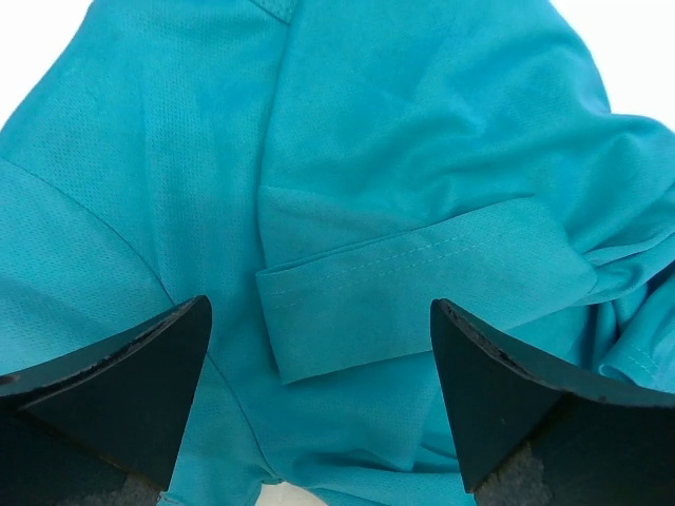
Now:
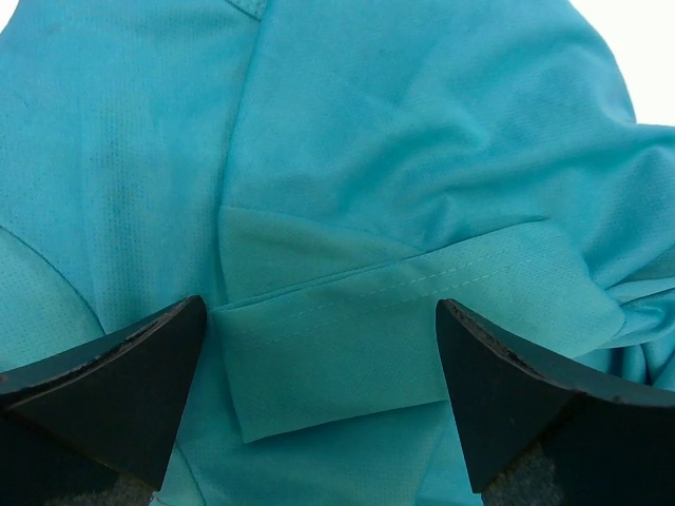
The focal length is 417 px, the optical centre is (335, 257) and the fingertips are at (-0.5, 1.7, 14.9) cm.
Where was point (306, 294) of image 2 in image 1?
[331, 260]
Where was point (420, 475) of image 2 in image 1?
[428, 408]
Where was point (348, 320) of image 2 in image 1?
[367, 282]
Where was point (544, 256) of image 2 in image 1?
[531, 226]
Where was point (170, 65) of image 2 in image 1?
[214, 65]
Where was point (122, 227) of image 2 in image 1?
[178, 203]
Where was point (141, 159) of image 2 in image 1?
[192, 146]
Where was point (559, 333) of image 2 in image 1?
[542, 290]
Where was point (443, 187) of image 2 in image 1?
[446, 168]
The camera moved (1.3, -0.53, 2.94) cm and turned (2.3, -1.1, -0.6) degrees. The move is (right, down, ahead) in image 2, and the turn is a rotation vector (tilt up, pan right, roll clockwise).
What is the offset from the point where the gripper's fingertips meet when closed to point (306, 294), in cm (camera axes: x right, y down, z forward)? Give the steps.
Match in image 1: (331, 260)
Lens distortion: small
With the camera's turn undone = (331, 260) rotated by (-2.3, 1.1, 0.6) degrees = (339, 277)
Parallax in x = 339 - 306 = 33 px
Pixels from centre = 339 - 335 = 4 px
Depth = (focal length * move right - pixels from centre * move ahead) / parallax = (417 * 1.3 - 4 * 2.94) / 33 = (542.1 - 11.76) / 33 = 530.34 / 33 = 16.1 cm
Right of the camera = (x - centre x) * depth / focal length = (306 - 335) * 16.1 / 417 = -1.1 cm
Down from the camera = (y - centre y) * depth / focal length = (294 - 257) * 16.1 / 417 = 1.4 cm
Offset = (right, down, depth) - fingertips = (-1.1, 1.4, 16.1) - (-0.5, 1.7, 14.9) = (-0.6, -0.3, 1.2) cm
Between the fingers? maybe
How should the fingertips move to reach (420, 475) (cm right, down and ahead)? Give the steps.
Match in image 1: (428, 408)
Lens distortion: small
With the camera's turn undone = (428, 408) rotated by (-2.3, 1.1, 0.6) degrees = (436, 429)
Parallax in y = 429 - 475 = -46 px
Pixels from centre = 429 - 257 = 172 px
Depth = (focal length * move down - pixels from centre * move ahead) / parallax = (417 * (-0.53) - 172 * 2.94) / (-46) = (-221.01 - 505.68) / (-46) = -726.69 / (-46) = 15.8 cm
Right of the camera ~ 3.3 cm
Down from the camera ~ 8.4 cm
Offset = (right, down, depth) - fingertips = (3.3, 8.4, 15.8) - (-0.5, 1.7, 14.9) = (3.8, 6.7, 0.9) cm
Between the fingers? no
